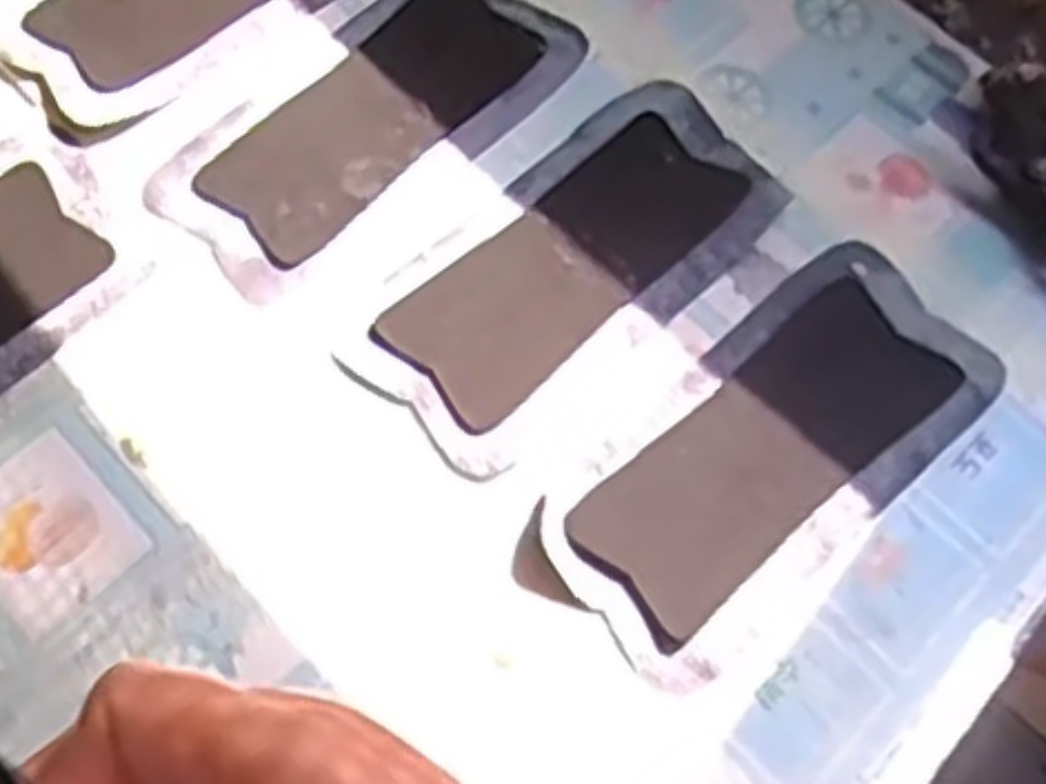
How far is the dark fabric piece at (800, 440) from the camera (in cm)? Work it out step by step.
Endpoints: (909, 282), (605, 626)
Physical span ~ 19.4 cm
Span in the image = sqrt((909 - 605)**2 + (626 - 282)**2) = 459 px
Focal length ~ 1370 px
Depth = focal length * physical span / span in the image = 1370 * 19.4 / 459 = 57.9 cm
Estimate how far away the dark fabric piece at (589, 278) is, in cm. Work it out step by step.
Endpoints: (414, 415), (723, 133)
Physical span ~ 19.0 cm
Span in the image = sqrt((723 - 414)**2 + (415 - 133)**2) = 418 px
Depth = focal length * physical span / span in the image = 1370 * 19.0 / 418 = 62.3 cm
